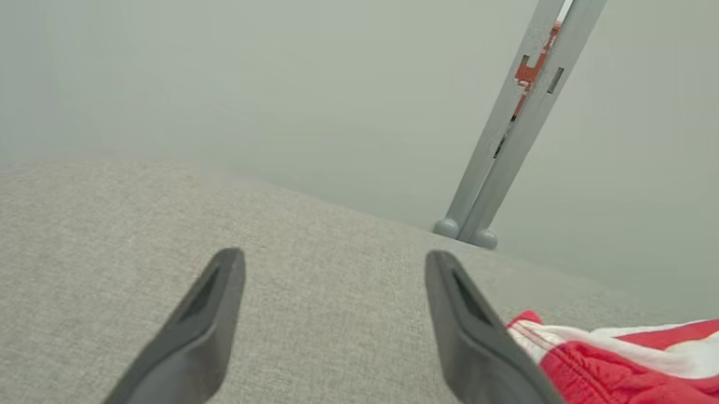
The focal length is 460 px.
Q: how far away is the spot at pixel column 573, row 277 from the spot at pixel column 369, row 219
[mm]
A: Roughly 188 millimetres
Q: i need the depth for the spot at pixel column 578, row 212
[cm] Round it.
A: Roughly 72 centimetres
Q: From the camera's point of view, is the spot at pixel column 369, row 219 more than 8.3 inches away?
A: Yes
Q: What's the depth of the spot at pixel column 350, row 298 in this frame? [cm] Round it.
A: Roughly 28 centimetres
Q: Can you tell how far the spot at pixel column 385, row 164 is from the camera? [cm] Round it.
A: Roughly 71 centimetres
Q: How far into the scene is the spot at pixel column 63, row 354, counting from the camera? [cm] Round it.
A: Roughly 19 centimetres
